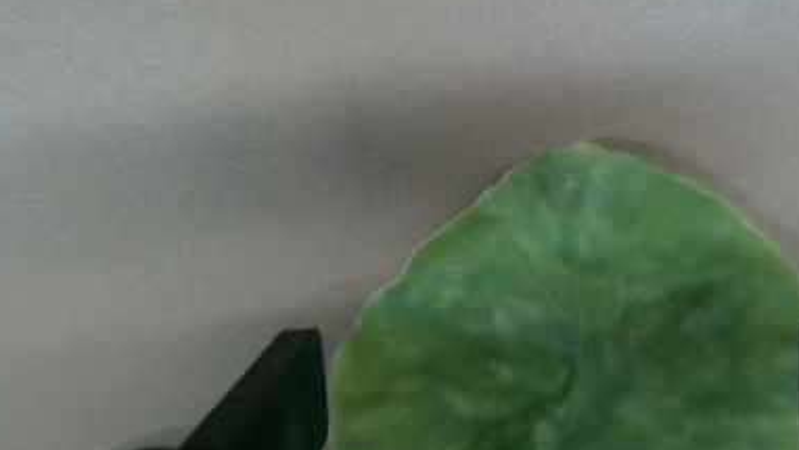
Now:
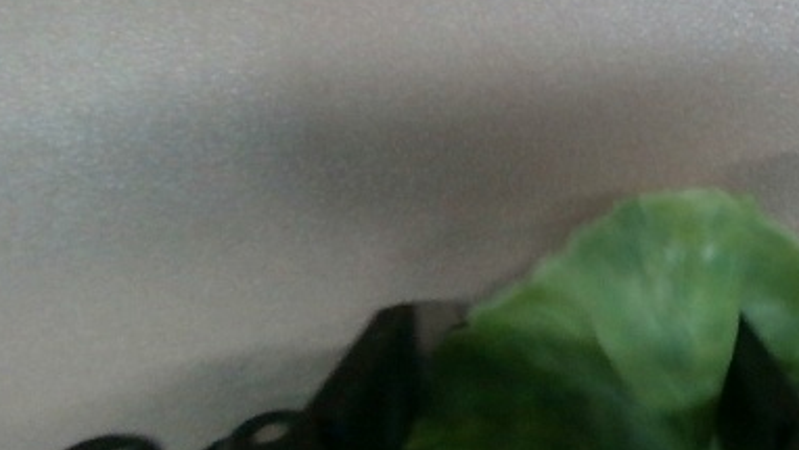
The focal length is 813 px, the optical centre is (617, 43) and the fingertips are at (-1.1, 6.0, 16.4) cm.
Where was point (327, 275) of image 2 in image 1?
[362, 238]
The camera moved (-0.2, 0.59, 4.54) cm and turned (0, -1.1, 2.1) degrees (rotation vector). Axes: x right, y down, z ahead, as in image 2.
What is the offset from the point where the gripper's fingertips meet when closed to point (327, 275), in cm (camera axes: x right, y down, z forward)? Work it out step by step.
Same point in image 1: (362, 238)
Lens distortion: small
With the camera's turn undone = (362, 238) rotated by (0, 1.1, -2.1) degrees = (386, 246)
Shift in x = 386 - 327 = 59 px
Pixels from centre = 386 - 617 = -231 px
Depth = (focal length · move right - pixels from centre · move ahead) / shift = (813 · (-0.2) - (-231) · 4.54) / 59 = (-162.6 - (-1048.74)) / 59 = 886.14 / 59 = 15.0 cm
Right of the camera = (x - centre x) · depth / focal length = (327 - 617) · 15.0 / 813 = -5.4 cm
Down from the camera = (y - centre y) · depth / focal length = (275 - 43) · 15.0 / 813 = 4.3 cm
Offset = (right, down, depth) - fingertips = (-5.4, 4.3, 15.0) - (-1.1, 6.0, 16.4) = (-4.3, -1.7, -1.4) cm
Is that point where the fingertips would close? no
